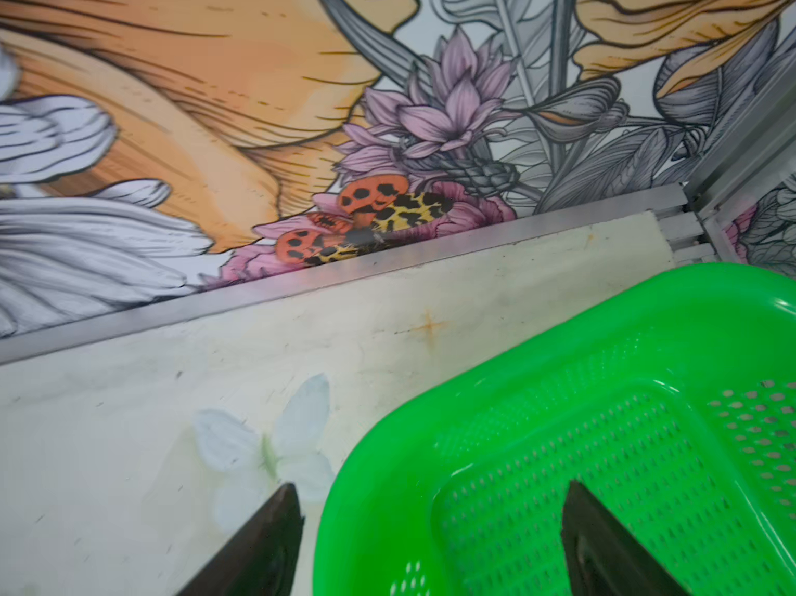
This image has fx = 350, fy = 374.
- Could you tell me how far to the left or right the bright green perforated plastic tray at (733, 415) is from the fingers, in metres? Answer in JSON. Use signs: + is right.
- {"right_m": 0.19}
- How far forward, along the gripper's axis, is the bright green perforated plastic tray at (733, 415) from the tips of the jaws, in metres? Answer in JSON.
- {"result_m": 0.10}
